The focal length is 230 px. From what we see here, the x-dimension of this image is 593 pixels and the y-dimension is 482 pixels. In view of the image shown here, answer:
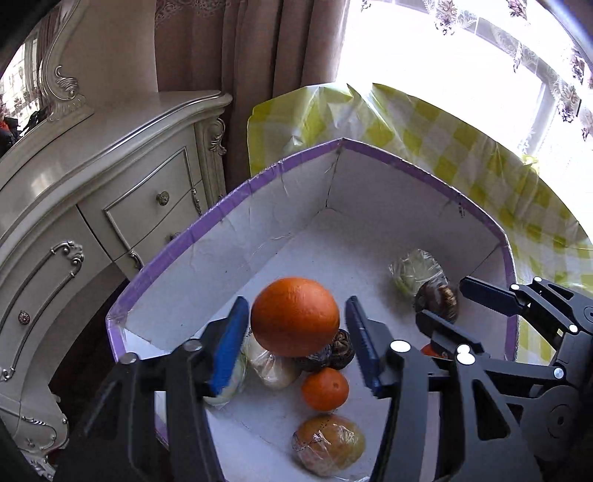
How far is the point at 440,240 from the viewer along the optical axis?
26.2 cm

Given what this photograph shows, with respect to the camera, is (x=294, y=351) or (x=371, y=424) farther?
(x=371, y=424)

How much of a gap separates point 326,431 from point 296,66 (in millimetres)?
554

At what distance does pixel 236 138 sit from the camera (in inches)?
18.60

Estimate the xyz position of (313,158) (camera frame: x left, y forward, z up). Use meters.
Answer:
(-0.017, 0.237, 0.096)

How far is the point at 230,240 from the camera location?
19.4 cm

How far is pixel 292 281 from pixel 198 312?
14.4 centimetres

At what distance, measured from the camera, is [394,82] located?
431mm

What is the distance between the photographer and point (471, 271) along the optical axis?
0.244m

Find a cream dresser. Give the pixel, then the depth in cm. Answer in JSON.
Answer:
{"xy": [111, 178], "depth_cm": 24.3}

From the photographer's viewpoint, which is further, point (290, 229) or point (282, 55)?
point (282, 55)

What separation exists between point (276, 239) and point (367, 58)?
534mm

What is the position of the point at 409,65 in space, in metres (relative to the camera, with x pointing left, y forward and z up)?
(-0.279, 0.385, 0.453)

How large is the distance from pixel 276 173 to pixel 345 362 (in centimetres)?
18.9

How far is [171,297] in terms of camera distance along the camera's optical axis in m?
0.153

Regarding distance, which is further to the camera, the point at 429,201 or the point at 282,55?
the point at 282,55

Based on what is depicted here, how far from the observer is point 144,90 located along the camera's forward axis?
501mm

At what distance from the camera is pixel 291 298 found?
91mm
